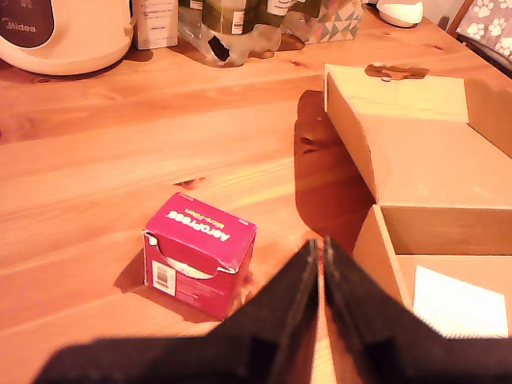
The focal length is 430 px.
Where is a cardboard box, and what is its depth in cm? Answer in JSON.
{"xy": [199, 246], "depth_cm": 28.1}
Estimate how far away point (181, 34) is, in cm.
58.2
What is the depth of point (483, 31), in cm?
108.0
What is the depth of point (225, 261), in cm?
27.8
